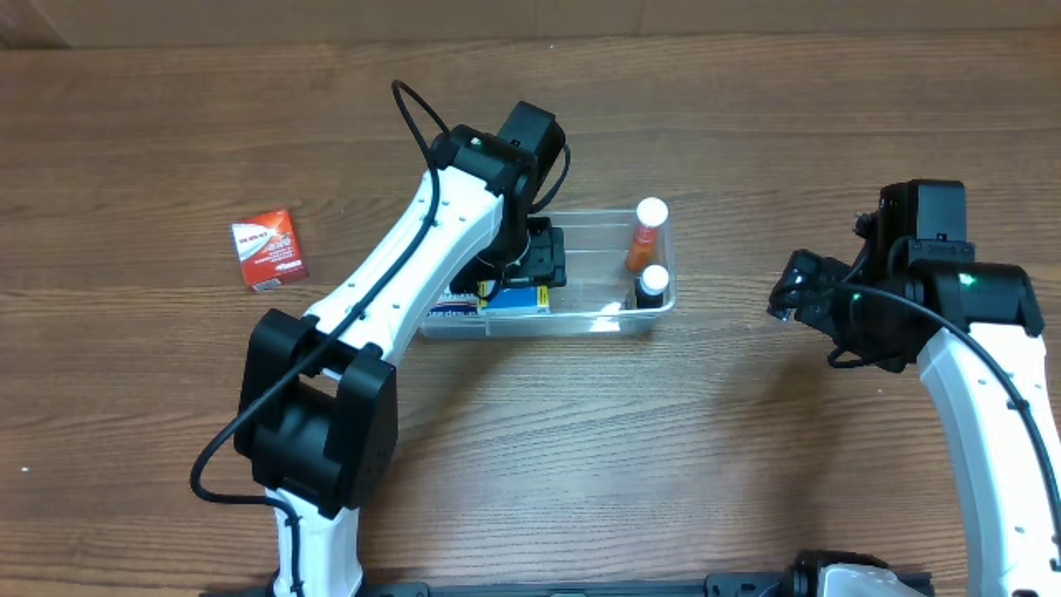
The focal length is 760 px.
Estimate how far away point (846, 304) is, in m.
0.662
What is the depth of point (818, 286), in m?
0.689
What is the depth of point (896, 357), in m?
0.692
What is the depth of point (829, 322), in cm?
68.9
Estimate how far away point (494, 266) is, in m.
0.734
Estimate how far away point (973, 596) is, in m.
0.439
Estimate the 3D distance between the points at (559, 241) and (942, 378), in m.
0.390
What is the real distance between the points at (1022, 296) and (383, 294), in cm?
42.6
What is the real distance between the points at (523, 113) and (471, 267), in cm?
16.8
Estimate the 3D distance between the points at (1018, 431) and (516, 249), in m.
0.422
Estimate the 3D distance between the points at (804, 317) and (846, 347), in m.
0.053
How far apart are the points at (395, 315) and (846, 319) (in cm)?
40.2
